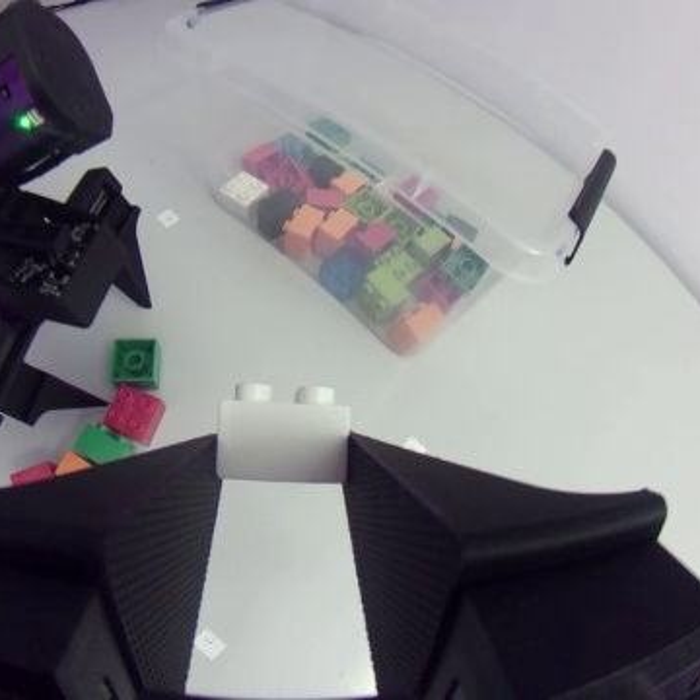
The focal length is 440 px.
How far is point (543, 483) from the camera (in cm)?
29.4
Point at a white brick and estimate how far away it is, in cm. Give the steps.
Location: (282, 452)
Opposite edges: (218, 431), (348, 436)
Apparent size = sqrt((348 - 218)^2 + (436 - 431)^2) = 130 px
True size: about 3.0 cm
Depth = focal length * true size / apparent size = 440 * 3.0 / 130 = 10.2 cm
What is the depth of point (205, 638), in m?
0.229
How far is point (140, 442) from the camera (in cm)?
27.3
